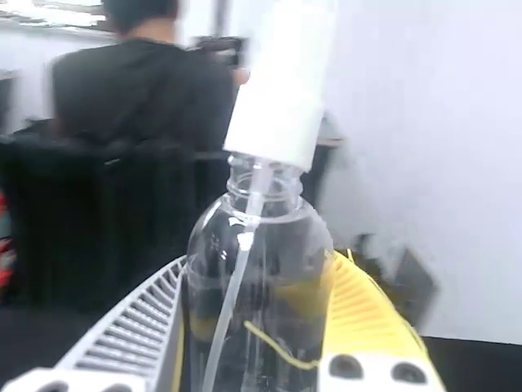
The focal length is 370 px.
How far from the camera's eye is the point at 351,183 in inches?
69.97

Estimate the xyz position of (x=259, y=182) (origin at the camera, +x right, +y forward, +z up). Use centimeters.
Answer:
(0.2, 9.3, 0.2)

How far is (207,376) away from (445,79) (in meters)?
1.344

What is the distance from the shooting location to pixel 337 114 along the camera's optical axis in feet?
6.237

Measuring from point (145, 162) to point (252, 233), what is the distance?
477 mm

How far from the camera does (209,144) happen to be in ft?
2.057

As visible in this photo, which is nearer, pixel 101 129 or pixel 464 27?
pixel 101 129

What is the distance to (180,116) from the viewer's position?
614 mm

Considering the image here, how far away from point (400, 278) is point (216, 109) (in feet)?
3.513

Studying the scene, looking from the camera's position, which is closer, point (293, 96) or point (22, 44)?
point (293, 96)

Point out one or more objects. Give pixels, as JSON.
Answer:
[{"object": "clear bottle", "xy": [261, 270]}]

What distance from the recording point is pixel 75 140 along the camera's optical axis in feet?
1.852

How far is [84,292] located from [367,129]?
1.381 m

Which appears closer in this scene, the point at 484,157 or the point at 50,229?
the point at 50,229

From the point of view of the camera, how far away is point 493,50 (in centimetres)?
102.7

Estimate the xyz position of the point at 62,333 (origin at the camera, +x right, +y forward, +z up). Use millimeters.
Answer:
(-225, 446, -171)

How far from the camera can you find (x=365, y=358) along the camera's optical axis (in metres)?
0.076

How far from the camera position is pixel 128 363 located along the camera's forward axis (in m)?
0.079
